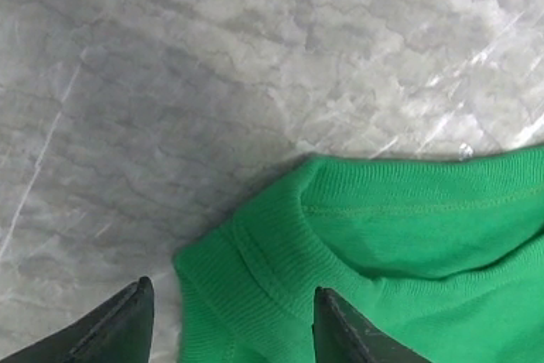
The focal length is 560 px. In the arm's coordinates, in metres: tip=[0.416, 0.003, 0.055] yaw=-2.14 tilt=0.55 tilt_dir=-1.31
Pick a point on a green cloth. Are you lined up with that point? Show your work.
Green cloth: pixel (540, 270)
Where the gripper would land: (187, 228)
Error right in the image ≈ 0.162 m
Error up in the image ≈ -0.047 m
Image right, in the arm's axes = (cos(yaw), sin(yaw)) = (cos(-2.14), sin(-2.14)) = (-0.539, -0.842)
Image up, in the arm's axes = (-sin(yaw), cos(yaw)) = (0.842, -0.539)
Move = error right · image right + error up · image up = 0.162 · (-0.539, -0.842) + (-0.047) · (0.842, -0.539) = (-0.127, -0.111) m
Goal = tip + move = (0.416, 0.003) + (-0.127, -0.111) = (0.289, -0.108) m
Distance to move = √((-0.127)² + (-0.111)²) = 0.169 m
Lined up (within 0.02 m)? 0.169 ≥ 0.02, so no
